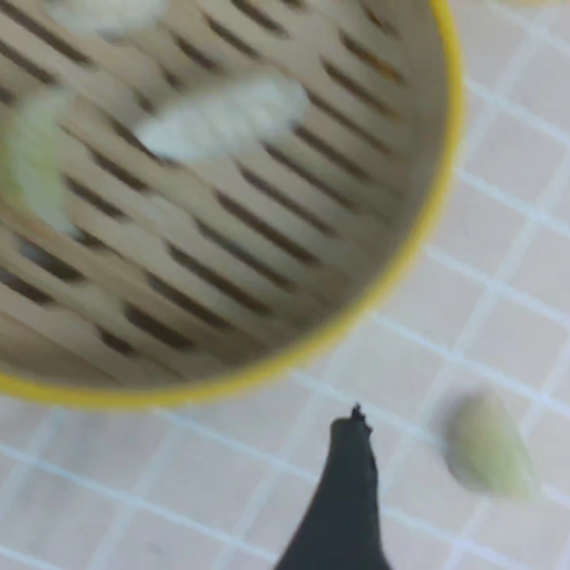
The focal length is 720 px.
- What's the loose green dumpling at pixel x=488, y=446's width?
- About 1.4in, judging by the image.
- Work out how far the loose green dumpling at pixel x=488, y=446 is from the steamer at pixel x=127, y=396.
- It's about 6.7in.
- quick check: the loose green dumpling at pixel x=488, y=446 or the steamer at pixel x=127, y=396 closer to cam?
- The steamer, by the look of it.
